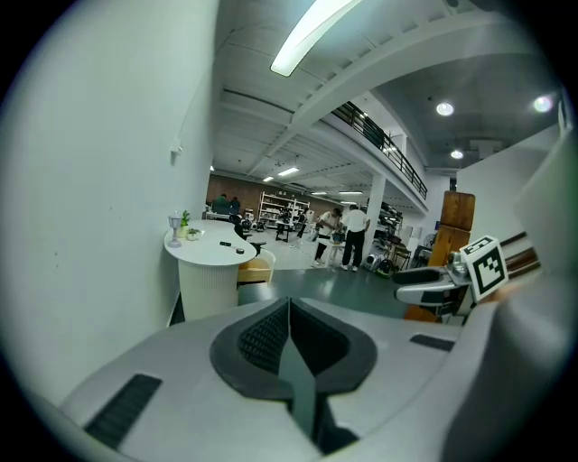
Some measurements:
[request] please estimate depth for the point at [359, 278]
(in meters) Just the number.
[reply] 2.50
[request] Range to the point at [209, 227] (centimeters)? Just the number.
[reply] 119
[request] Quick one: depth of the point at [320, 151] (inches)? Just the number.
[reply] 120
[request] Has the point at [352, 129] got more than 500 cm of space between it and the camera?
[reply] no
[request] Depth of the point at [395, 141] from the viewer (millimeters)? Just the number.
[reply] 3881
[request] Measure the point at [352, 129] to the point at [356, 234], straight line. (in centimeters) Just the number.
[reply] 210
